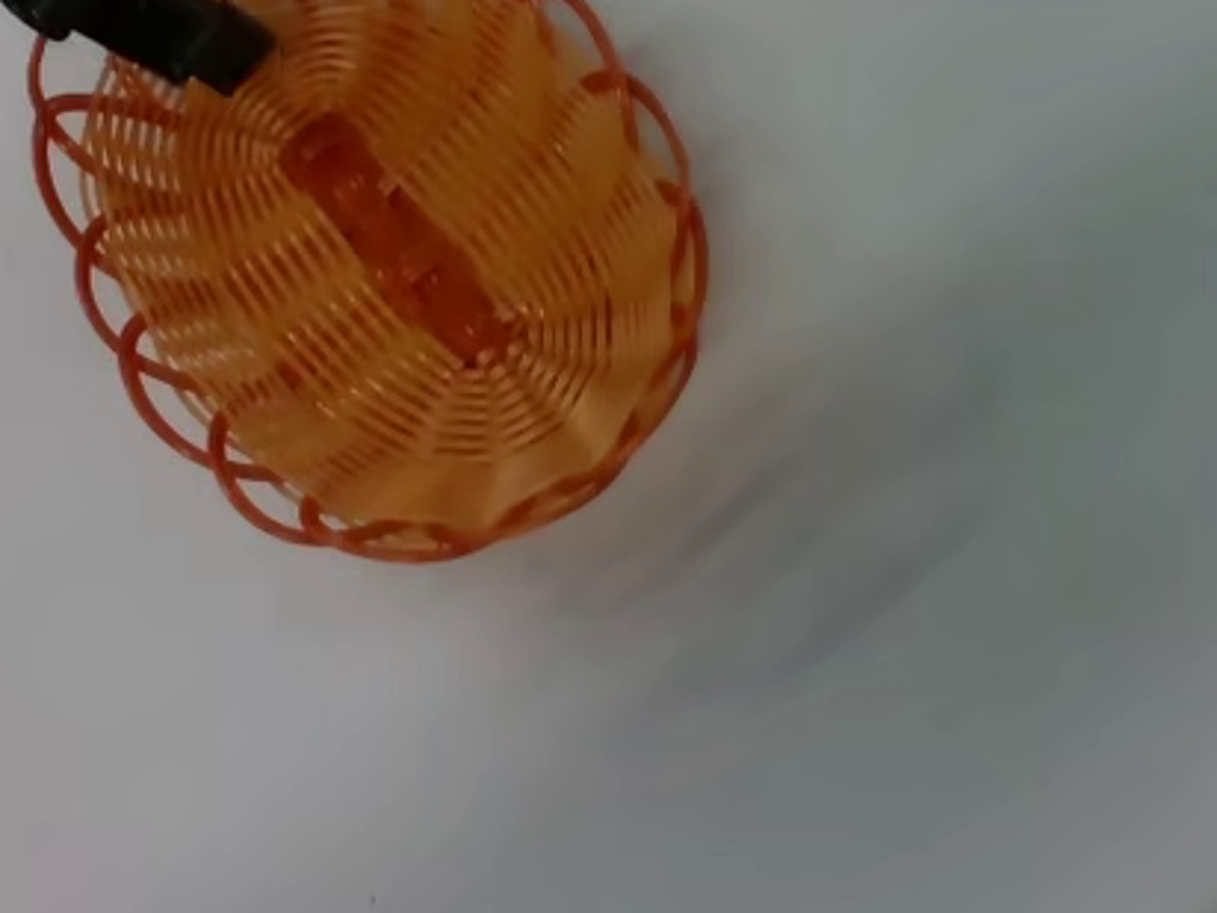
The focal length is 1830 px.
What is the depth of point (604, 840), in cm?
34.4
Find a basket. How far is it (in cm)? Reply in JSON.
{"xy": [412, 291], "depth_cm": 33.5}
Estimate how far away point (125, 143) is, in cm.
34.0
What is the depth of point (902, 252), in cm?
35.0
